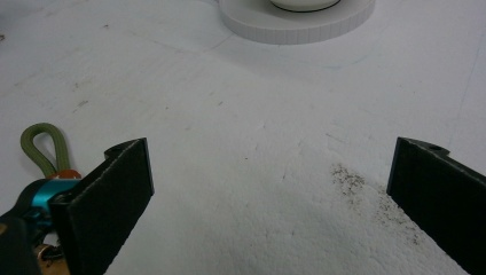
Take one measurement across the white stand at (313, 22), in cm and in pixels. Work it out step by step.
True size ≈ 13.9 cm
Edges: (224, 22), (363, 22)
Apparent size = 363 - 224 = 139 px
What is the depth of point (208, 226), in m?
0.138
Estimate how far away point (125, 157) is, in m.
0.077
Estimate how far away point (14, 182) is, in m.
0.176
